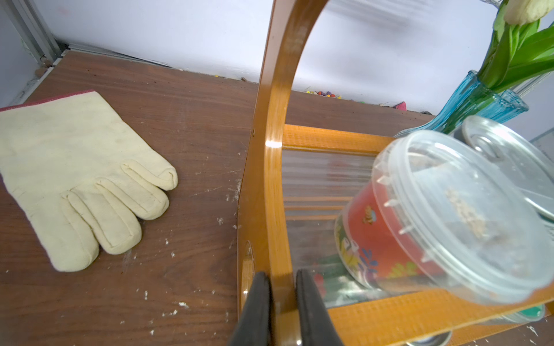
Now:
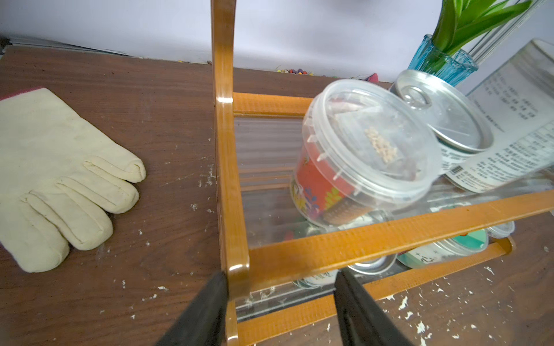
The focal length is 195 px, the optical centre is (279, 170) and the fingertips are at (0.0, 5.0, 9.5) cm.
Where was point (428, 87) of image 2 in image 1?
[495, 137]
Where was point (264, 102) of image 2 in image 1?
[304, 135]
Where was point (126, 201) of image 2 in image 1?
[157, 209]
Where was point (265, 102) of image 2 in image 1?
[305, 135]
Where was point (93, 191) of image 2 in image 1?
[127, 194]
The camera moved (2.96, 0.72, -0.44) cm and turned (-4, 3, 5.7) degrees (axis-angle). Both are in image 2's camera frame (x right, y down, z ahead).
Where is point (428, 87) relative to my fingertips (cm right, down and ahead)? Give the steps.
Same point in image 1: (495, 137)
Lens distortion: small
With the camera's turn undone = (495, 137) rotated by (4, -3, -5.7) degrees = (472, 105)
Parallax in x = 472 - 428 = 44 px
Pixels from centre = 472 - 279 = 193 px
Depth = (focal length × move right - pixels from centre × move ahead) / parallax = (195 × 2.96 - 193 × (-0.44)) / 44 = (577.2 - (-84.92)) / 44 = 662.12 / 44 = 15.0 cm
Right of the camera ≈ 11.5 cm
Down from the camera ≈ -6.0 cm
From the fingertips = (right, down, depth) - fingertips = (11.5, -6.0, 15.0) - (0.0, 5.0, 9.5) = (11.5, -11.0, 5.5) cm
Between the fingers? no
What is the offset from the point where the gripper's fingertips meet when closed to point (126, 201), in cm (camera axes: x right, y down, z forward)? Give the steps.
Same point in image 1: (157, 209)
Lens distortion: small
With the camera's turn undone = (157, 209) rotated by (4, -3, -5.7) degrees = (148, 209)
Parallax in x = 148 - 126 = 22 px
Pixels from centre = 148 - 279 = -131 px
Depth = (focal length × move right - pixels from centre × move ahead) / parallax = (195 × 2.96 - (-131) × (-0.44)) / 22 = (577.2 - 57.64) / 22 = 519.56 / 22 = 23.6 cm
Right of the camera ≈ -18.6 cm
Down from the camera ≈ 3.6 cm
From the fingertips = (right, down, depth) - fingertips = (-18.6, 3.6, 23.6) - (0.0, 5.0, 9.5) = (-18.6, -1.4, 14.1) cm
Between the fingers? no
